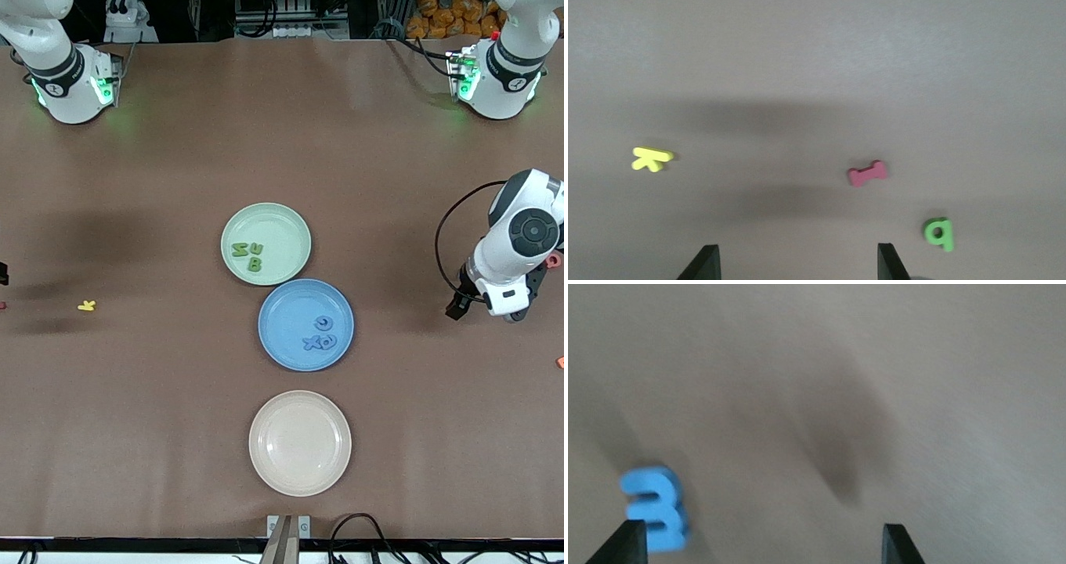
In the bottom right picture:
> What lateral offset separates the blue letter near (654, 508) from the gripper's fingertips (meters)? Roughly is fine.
Left 0.05 m
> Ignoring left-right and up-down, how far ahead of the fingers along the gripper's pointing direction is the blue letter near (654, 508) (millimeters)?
15 mm
